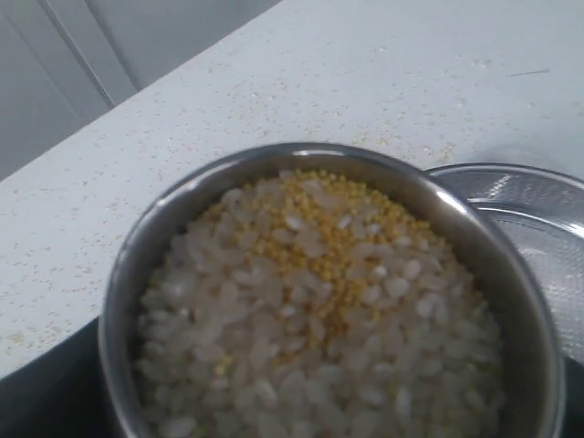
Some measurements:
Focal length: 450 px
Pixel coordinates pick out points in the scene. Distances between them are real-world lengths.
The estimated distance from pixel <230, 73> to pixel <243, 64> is 1.7 centimeters.
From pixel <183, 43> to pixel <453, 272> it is 98.0 centimeters.
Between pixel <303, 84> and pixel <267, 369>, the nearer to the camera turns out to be pixel <267, 369>.
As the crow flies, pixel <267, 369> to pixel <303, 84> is 37.8 centimeters.
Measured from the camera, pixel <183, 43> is 96.8 centimeters away.
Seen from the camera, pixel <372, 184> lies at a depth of 10.3 centimeters.
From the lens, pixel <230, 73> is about 45.8 centimeters away.
